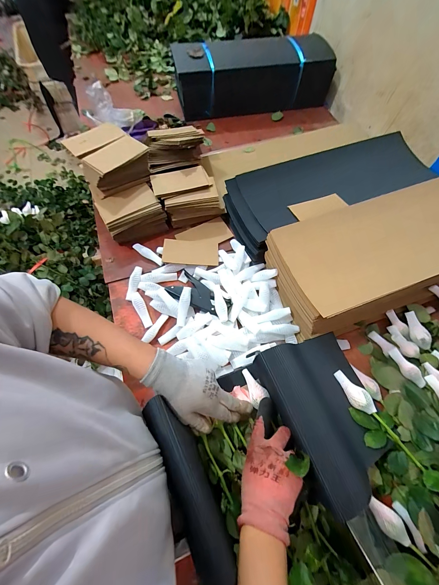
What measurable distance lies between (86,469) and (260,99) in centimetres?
122.7

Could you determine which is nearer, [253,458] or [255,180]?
[253,458]

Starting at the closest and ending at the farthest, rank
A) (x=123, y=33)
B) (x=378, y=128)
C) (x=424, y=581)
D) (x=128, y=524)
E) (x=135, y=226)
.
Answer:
(x=128, y=524) → (x=424, y=581) → (x=135, y=226) → (x=378, y=128) → (x=123, y=33)

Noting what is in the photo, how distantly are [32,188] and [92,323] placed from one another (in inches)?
84.95

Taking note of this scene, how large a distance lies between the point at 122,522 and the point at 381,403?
0.480 metres

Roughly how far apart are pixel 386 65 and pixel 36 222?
145.3cm

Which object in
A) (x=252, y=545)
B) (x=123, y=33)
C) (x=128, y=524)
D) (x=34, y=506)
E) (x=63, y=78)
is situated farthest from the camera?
(x=63, y=78)

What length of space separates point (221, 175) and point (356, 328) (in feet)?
1.990

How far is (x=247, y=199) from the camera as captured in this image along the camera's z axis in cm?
70.9

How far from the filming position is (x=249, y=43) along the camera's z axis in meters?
0.980

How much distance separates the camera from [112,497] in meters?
0.221

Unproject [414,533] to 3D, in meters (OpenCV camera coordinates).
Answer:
(0.318, 0.393, 0.395)

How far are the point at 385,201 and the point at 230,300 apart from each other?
1.362ft

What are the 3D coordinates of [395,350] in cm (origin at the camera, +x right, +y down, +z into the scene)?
(36.4, 11.9, 50.0)

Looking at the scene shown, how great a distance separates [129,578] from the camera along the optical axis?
0.656 feet

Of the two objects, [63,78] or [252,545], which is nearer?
[252,545]

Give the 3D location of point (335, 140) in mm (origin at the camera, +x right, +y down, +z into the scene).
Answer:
(417, -544, 869)

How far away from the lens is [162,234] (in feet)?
2.200

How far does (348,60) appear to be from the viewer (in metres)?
0.891

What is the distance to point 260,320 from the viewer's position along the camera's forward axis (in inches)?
21.45

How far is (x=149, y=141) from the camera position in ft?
2.358

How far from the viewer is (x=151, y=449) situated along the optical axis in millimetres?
308

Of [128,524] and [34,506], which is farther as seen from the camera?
[128,524]
